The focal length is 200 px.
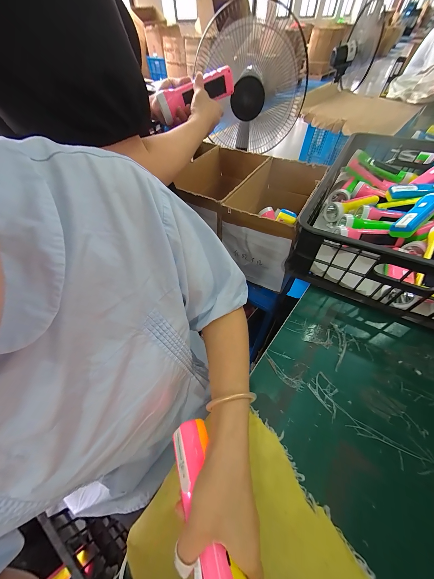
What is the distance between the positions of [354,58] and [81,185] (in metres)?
2.169

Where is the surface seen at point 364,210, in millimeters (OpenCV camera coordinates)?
(400, -216, 537)

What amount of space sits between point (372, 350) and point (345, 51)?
6.802 feet

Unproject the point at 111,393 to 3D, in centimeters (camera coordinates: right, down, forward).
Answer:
(-10.5, 10.3, 19.7)

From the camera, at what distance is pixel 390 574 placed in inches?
8.35

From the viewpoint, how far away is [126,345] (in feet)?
0.629

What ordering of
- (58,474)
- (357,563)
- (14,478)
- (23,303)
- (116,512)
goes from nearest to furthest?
(23,303) → (14,478) → (58,474) → (357,563) → (116,512)

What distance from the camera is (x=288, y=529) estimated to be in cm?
23.5

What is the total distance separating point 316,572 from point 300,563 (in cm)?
1.7

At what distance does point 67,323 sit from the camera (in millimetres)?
144

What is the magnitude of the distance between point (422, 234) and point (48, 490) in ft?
2.478

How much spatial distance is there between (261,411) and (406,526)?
0.631 feet

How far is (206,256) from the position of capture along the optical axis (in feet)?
0.889

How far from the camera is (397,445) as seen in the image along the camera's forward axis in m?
0.276

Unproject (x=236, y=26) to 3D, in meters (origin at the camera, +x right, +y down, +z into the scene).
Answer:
(0.061, -0.810, 0.608)

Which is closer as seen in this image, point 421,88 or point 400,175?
point 400,175

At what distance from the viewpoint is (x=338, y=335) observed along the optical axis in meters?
0.377

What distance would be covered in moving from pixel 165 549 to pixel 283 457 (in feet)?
0.565

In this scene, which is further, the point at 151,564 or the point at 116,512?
the point at 116,512

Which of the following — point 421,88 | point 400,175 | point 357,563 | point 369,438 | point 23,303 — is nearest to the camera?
point 23,303

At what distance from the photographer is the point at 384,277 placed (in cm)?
35.7

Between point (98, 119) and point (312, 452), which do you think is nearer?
point (98, 119)

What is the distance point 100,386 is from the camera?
7.30 inches
